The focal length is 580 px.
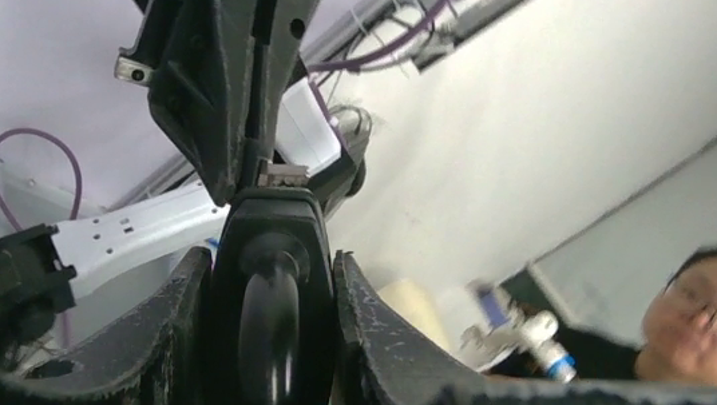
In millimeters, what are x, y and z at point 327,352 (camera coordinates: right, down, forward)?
(-6, 28, 110)

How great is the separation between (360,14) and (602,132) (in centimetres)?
138.7

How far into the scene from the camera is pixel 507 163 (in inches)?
71.15

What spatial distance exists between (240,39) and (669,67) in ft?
6.137

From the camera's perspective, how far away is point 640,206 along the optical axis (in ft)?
8.373

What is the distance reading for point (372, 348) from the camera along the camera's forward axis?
0.085 metres

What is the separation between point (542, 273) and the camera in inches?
104.61

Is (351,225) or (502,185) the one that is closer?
(351,225)

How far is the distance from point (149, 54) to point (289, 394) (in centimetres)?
21.0

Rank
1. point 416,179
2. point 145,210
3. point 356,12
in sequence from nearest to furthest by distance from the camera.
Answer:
point 145,210 < point 356,12 < point 416,179

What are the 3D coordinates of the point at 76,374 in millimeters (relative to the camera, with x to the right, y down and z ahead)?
(-34, 21, 68)

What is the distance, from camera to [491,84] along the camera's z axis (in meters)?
1.438

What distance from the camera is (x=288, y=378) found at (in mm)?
90

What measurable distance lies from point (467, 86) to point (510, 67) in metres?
0.120

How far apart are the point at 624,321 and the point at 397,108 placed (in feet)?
5.466

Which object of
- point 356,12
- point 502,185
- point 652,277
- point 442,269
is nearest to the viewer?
point 356,12

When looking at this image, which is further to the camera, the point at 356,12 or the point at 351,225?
the point at 351,225

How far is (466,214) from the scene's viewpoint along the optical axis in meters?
1.952

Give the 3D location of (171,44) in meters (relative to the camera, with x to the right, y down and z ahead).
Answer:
(-0.082, -0.069, 0.245)

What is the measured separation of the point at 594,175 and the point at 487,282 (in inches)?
26.44

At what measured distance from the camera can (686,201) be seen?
2.486 meters

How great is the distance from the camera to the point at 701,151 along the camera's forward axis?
2.498 meters

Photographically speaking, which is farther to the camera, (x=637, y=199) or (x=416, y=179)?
(x=637, y=199)
